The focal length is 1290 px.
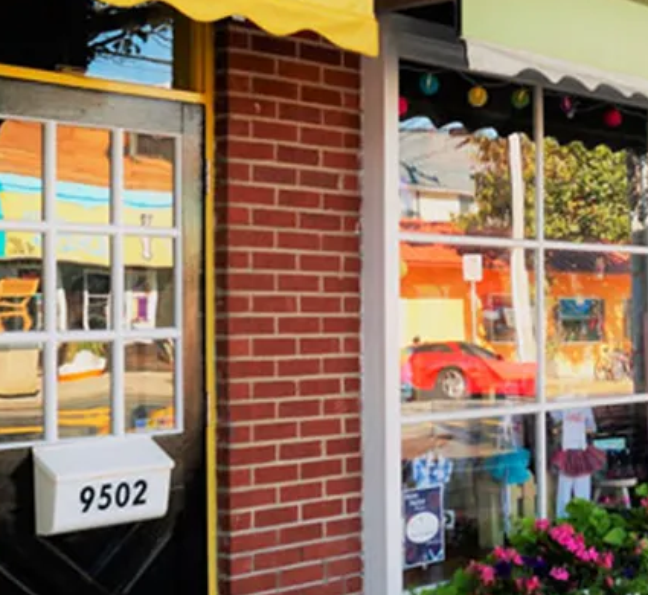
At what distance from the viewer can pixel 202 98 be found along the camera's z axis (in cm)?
473

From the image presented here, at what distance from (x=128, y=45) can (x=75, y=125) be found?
1.25 feet

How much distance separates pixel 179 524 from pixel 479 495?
1644 mm

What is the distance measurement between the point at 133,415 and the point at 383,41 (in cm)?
182

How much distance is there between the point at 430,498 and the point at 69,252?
1985 mm

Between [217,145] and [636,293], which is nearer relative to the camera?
[217,145]

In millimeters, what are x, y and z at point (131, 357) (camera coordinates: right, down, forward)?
(-676, 212, 4573)

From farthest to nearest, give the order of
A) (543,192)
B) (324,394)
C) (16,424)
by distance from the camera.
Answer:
(543,192) → (324,394) → (16,424)

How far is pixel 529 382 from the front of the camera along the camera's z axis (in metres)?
5.95

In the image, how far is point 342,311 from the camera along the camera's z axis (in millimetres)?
5093

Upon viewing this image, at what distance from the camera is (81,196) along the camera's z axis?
4.44 meters

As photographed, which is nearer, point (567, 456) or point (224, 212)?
point (224, 212)

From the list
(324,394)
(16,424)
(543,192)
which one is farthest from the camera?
(543,192)

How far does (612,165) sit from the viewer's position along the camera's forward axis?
6.46 meters

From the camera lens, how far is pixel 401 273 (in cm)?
537

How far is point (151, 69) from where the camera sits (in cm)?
463

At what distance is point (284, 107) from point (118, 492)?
5.13 feet

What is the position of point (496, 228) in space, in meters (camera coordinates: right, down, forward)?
(0.78, -0.32, 5.83)

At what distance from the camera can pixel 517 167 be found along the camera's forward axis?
5927 mm

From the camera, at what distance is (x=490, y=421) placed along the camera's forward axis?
5.77m

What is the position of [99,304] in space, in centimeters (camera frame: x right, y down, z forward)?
(-77, 2, 449)

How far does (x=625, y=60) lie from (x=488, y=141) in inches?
35.8

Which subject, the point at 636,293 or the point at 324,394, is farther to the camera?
the point at 636,293
